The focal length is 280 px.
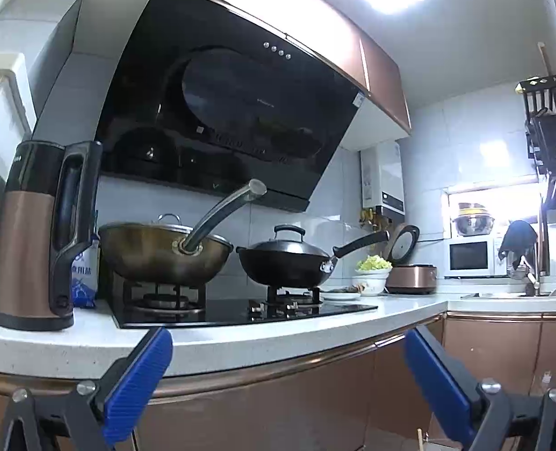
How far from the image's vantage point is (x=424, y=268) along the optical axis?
139.2cm

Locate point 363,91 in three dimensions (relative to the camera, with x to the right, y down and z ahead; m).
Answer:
(0.350, -0.571, 1.028)

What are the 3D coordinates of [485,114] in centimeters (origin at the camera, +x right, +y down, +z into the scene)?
(137.6, -78.9, 136.9)

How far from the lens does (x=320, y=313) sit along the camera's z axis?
64.9cm

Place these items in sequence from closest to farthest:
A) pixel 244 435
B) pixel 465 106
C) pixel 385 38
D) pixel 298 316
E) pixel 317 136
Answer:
pixel 244 435 → pixel 298 316 → pixel 317 136 → pixel 385 38 → pixel 465 106

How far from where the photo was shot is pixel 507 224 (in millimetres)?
1237

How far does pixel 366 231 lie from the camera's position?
5.319 feet

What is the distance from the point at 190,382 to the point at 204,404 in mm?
44

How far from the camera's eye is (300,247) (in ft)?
2.605

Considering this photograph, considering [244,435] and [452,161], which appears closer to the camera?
[244,435]

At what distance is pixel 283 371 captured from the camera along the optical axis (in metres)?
0.424

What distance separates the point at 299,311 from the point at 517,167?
63.09 inches

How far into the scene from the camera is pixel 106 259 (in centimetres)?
52.5

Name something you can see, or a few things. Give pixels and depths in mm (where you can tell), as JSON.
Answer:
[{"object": "black lidded wok", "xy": [287, 258], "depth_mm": 758}, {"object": "brass wok", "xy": [161, 253], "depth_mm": 492}, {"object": "kettle", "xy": [39, 236]}, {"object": "white counter", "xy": [225, 343], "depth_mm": 361}]

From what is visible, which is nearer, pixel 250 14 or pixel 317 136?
pixel 250 14

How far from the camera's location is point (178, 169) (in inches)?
34.41

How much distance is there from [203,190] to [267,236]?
34.8 cm

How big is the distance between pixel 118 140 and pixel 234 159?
40.7 centimetres
